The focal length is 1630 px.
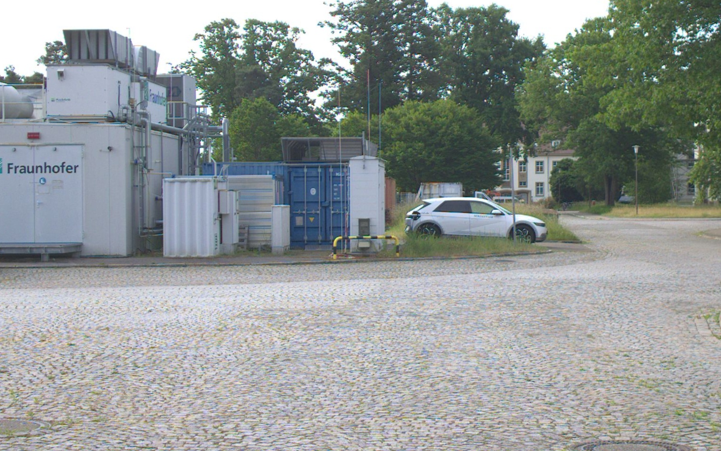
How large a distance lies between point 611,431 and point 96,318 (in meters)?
10.7

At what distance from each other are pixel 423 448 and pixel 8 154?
112ft

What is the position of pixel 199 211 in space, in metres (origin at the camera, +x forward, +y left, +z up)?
(42.62, 4.20, 0.36)

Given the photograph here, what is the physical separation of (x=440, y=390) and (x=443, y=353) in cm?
336

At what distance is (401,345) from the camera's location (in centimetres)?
1787

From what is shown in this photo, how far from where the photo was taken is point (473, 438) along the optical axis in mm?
10852

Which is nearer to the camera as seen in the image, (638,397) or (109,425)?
(109,425)

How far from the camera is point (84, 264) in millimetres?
40099

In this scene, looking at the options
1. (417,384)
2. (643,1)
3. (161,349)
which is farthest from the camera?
(643,1)

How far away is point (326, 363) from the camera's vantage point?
52.3ft

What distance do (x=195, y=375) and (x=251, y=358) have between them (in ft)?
5.57

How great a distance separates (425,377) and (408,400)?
5.73 feet

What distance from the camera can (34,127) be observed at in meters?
42.9

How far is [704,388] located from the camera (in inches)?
548

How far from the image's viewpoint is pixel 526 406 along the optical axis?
12.6 metres

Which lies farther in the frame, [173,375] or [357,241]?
[357,241]

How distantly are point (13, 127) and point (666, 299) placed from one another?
70.4 ft

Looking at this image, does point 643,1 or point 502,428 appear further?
point 643,1

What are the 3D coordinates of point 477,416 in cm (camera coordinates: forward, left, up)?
(1189, -85, -138)

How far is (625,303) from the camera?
25.9 m

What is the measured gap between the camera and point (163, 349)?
16.8m

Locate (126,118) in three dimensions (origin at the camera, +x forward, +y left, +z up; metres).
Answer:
(43.08, 6.18, 2.81)

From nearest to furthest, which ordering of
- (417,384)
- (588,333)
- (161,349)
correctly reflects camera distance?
1. (417,384)
2. (161,349)
3. (588,333)
